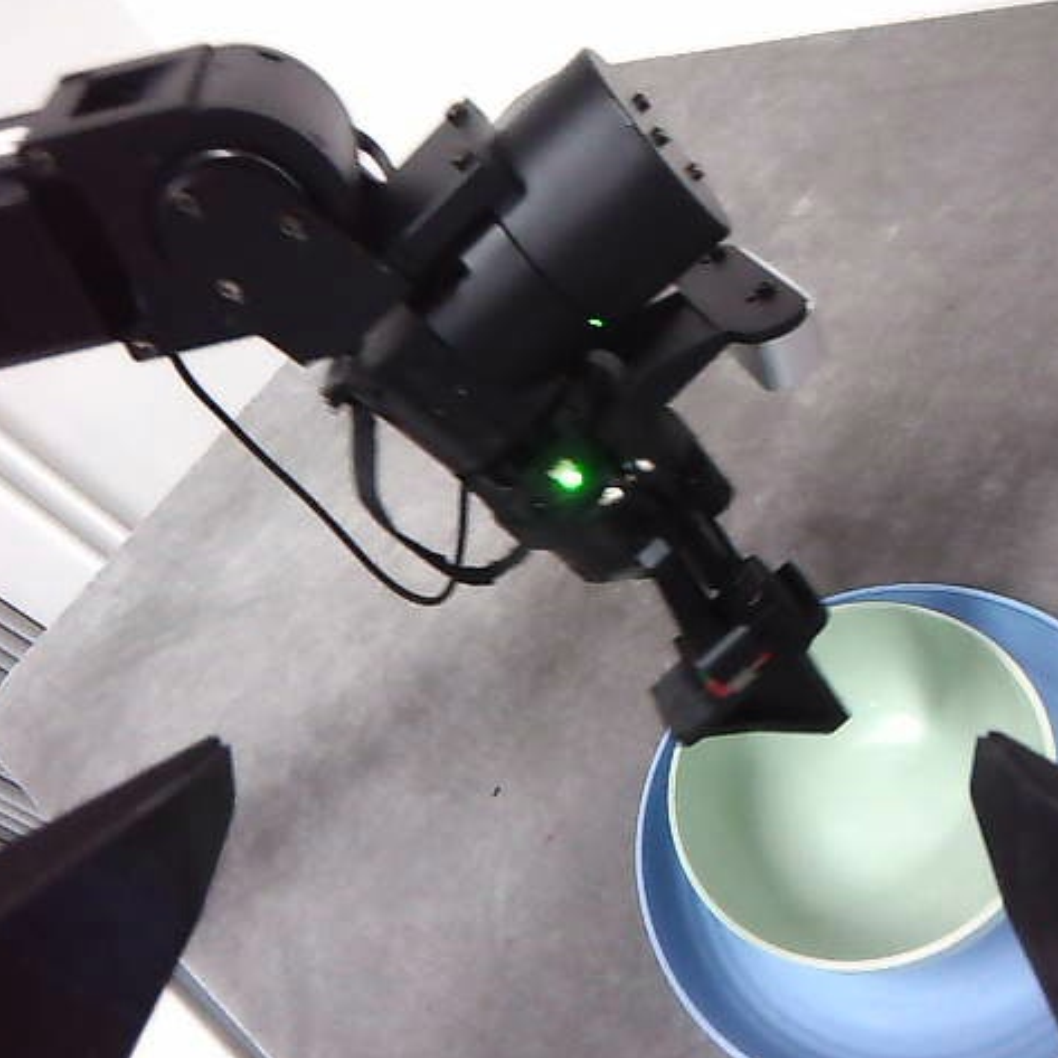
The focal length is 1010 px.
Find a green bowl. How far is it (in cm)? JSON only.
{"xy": [835, 846], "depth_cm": 39.5}
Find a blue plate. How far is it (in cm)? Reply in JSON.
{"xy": [965, 1007], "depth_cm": 34.4}
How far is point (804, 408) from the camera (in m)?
0.56
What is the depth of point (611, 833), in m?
0.45
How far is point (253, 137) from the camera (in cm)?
21.7
